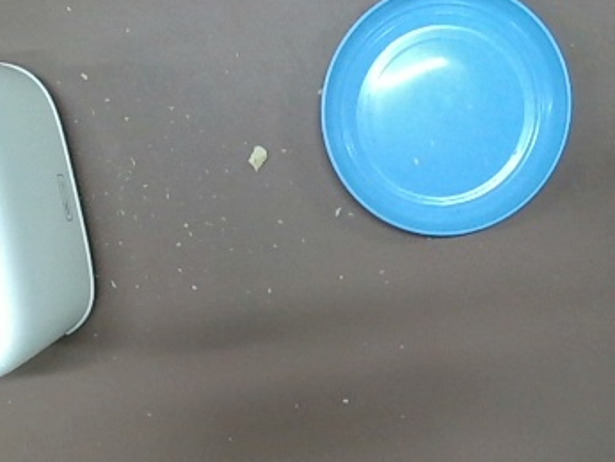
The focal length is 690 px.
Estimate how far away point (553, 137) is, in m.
0.556
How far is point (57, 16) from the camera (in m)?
0.563
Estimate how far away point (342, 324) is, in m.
0.604
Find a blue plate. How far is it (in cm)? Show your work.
Pixel: (445, 96)
Edge pixels: (356, 198), (536, 18)
Apparent size = √((536 − 356)² + (198 − 18)²) = 255 px
Real size ≈ 19.8 cm
Distance = focal length × real size ÷ apparent size = 690 × 19.8 ÷ 255 = 53.6 cm
